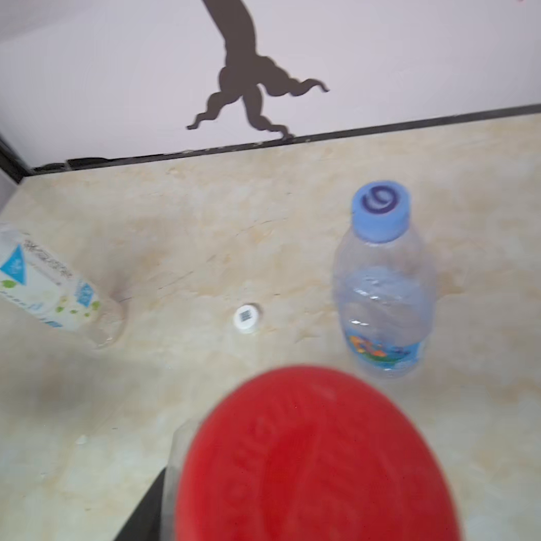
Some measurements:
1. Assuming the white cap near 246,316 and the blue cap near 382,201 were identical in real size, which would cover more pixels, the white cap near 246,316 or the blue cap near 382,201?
the blue cap
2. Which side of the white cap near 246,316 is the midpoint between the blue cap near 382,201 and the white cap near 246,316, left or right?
right
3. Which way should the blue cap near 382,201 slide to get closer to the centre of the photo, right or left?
left
